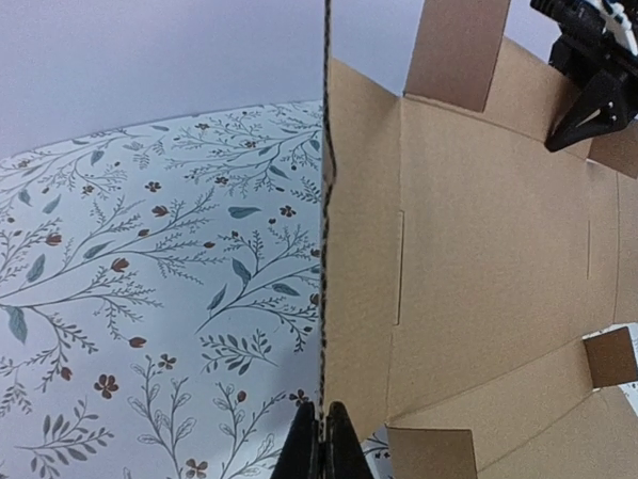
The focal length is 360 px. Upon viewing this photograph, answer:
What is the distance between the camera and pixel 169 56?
0.39 metres

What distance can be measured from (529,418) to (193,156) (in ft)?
1.41

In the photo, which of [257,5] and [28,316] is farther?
[257,5]

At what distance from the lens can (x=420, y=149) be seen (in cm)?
19.0

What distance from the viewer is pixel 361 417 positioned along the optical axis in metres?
0.16

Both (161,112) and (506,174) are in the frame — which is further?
(161,112)

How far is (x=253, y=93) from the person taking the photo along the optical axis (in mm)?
515

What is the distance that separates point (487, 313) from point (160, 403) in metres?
0.22

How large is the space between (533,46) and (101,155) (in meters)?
0.77

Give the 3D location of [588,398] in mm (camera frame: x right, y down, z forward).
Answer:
(262, 157, 265)

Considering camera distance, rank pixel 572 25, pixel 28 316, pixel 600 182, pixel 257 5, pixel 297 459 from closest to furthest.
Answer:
pixel 297 459, pixel 572 25, pixel 28 316, pixel 600 182, pixel 257 5

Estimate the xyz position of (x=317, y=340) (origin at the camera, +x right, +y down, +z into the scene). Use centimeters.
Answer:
(-0.1, 7.6, 26.6)

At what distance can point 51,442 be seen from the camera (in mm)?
157

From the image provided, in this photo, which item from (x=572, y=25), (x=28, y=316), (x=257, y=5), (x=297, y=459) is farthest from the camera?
(x=257, y=5)

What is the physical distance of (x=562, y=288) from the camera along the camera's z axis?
0.907 ft

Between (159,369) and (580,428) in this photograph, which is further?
(580,428)

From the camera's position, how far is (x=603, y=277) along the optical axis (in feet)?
1.03

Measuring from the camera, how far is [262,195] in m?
0.38

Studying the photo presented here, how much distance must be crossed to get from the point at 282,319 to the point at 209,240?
0.326ft

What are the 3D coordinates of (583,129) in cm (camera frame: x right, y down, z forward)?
(21.3, -8.7, 23.1)

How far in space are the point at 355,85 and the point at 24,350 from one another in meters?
0.27

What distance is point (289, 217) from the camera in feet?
1.19

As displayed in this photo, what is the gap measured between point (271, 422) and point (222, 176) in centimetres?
33.8
